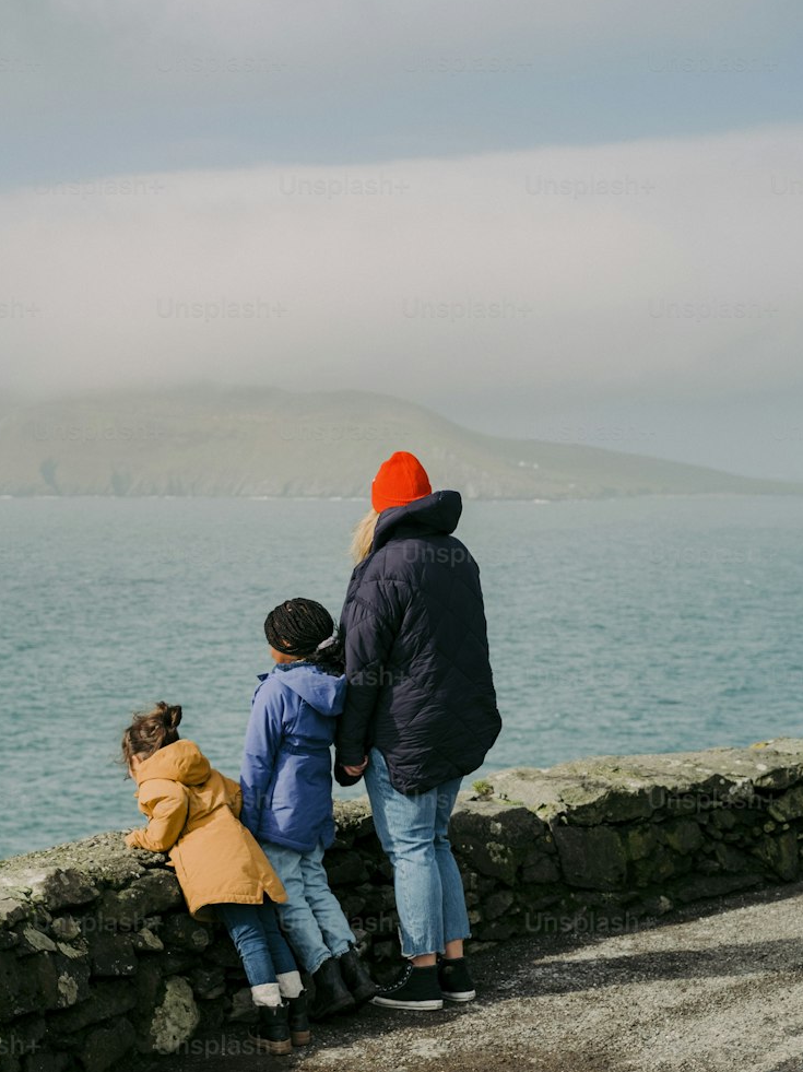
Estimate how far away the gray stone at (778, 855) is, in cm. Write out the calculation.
Endpoints: (787, 831), (787, 881)
Real size ≈ 30.0 cm
Size in pixels = 881 - 831 = 50 px
Focal length ≈ 1510 px
Depth = focal length * real size / size in pixels = 1510 * 30.0 / 50 = 906.0 cm
